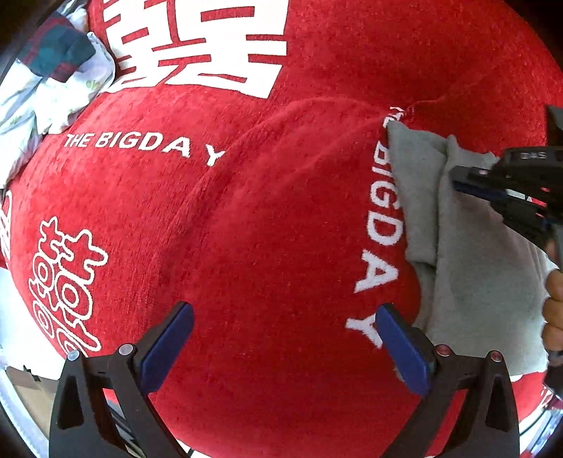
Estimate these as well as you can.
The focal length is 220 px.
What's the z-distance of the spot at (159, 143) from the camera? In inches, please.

roughly 8 inches

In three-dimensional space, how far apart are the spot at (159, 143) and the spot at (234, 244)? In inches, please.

roughly 6 inches

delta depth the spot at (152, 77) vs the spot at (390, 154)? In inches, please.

roughly 2 inches

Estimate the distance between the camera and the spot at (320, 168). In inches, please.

roughly 7 inches

